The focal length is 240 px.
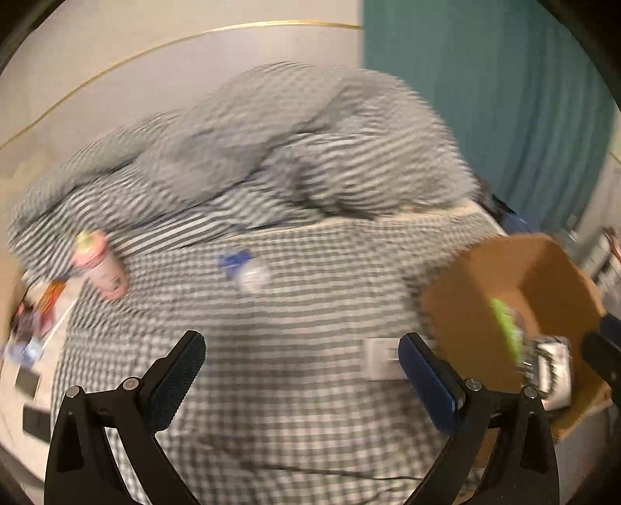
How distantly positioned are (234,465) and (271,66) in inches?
25.74

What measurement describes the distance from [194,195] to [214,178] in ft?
0.170

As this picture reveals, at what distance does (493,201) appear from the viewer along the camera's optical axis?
1605 millimetres

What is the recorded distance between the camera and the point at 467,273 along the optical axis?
0.800 ft

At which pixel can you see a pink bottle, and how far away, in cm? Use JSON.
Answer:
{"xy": [101, 268], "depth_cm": 34.7}

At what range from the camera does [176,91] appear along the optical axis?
813mm

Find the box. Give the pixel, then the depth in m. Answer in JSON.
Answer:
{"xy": [505, 291], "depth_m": 0.352}

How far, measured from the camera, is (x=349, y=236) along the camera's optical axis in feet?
1.574

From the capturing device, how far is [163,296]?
405 millimetres

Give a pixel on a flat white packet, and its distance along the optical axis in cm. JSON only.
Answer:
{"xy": [379, 357], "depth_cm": 31.8}

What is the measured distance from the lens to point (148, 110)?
0.820 m

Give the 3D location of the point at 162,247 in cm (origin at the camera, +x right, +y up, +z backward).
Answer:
(-31.2, 4.1, -46.9)

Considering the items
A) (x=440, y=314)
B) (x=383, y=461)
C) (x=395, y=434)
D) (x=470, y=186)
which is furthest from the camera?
(x=470, y=186)

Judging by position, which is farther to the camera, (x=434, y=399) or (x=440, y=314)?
(x=440, y=314)

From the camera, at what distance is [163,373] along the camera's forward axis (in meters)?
0.072

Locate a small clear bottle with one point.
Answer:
(248, 272)

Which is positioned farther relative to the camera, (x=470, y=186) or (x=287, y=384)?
(x=470, y=186)

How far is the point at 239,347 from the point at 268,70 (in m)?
0.491

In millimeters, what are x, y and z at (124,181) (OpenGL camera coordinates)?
(-383, 182, -389)

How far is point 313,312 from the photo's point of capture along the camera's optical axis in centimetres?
37.8

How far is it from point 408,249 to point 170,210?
1.623 feet
